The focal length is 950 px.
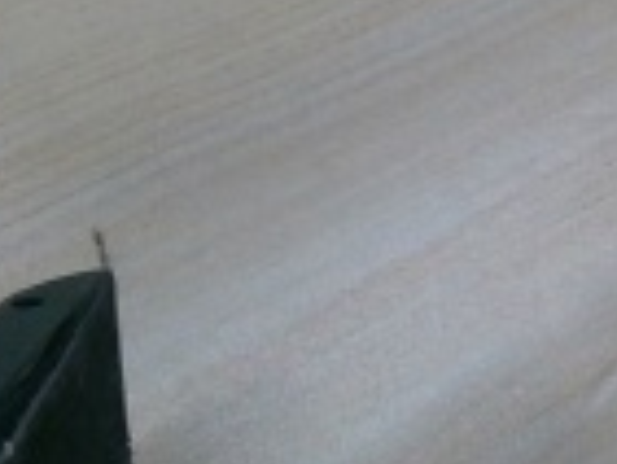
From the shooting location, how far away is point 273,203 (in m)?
0.13

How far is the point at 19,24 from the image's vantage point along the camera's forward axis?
0.471 feet

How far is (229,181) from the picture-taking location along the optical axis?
0.431ft

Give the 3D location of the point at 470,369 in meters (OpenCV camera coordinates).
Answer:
(0.021, 0.018, 0.119)

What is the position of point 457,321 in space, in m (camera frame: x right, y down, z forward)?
(0.019, 0.012, 0.122)

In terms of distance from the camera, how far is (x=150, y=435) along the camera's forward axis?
11.2cm

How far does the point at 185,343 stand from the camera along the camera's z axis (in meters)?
0.12

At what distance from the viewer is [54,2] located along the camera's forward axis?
14.6 centimetres

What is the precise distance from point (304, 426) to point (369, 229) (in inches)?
1.15

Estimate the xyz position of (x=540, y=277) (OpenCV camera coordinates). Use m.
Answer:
(0.031, 0.006, 0.126)

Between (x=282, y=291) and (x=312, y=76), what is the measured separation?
0.04 m

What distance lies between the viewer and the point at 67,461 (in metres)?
0.07

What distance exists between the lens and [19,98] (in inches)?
5.38

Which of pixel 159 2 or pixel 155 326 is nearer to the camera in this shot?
pixel 155 326

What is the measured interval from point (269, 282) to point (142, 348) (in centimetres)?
1.8

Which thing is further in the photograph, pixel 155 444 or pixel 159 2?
pixel 159 2

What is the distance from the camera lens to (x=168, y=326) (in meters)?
0.12

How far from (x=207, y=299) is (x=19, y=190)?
0.03 m

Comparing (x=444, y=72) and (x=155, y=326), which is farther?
(x=444, y=72)
